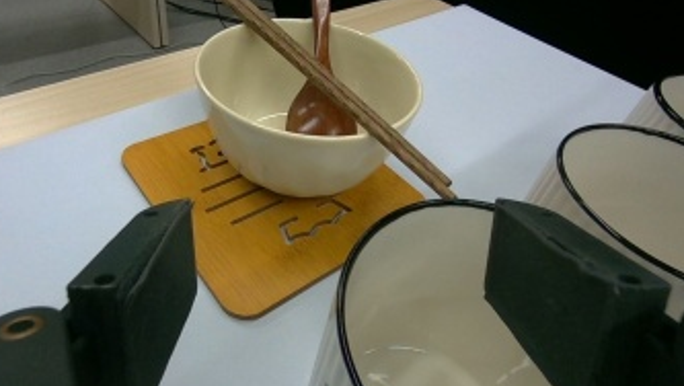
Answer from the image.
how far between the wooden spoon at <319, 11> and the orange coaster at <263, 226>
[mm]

137 millimeters

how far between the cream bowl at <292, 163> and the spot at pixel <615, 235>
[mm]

129 millimeters

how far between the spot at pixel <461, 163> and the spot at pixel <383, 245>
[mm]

199 millimeters

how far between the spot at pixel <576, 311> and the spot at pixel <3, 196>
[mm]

268 millimeters

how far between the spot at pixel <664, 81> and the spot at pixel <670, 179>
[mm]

67 millimeters

